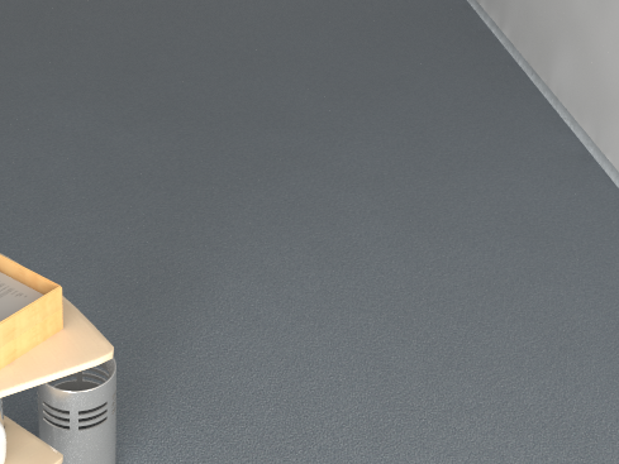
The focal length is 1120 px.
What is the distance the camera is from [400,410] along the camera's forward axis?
3.48m

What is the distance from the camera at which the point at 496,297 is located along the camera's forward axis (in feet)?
13.3

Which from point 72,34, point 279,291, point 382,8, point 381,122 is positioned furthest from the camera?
point 382,8

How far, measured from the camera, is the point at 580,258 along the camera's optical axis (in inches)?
171

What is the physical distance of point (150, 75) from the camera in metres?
5.44

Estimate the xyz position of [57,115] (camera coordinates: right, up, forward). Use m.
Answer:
(-1.13, 0.52, 4.98)

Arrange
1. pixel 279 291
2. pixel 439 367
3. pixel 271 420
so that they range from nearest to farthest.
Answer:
pixel 271 420 < pixel 439 367 < pixel 279 291

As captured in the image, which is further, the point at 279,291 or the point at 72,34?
the point at 72,34

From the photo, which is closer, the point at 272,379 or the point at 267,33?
the point at 272,379

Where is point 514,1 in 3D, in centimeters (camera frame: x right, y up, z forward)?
(110, 124, 608)

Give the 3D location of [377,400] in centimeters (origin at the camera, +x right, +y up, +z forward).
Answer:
(21, -52, 351)

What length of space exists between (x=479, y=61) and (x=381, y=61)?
53cm

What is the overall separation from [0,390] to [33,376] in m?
0.08

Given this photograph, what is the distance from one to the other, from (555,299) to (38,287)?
2.21m

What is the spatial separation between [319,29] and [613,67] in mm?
1781

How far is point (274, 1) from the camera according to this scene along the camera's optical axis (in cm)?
647

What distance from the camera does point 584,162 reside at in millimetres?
5037

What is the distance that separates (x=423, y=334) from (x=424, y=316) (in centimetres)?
10

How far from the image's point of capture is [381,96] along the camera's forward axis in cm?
545

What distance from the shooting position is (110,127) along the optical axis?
493 centimetres

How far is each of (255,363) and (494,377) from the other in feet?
2.51

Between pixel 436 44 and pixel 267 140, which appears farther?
pixel 436 44

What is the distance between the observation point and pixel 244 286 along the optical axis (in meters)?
3.96
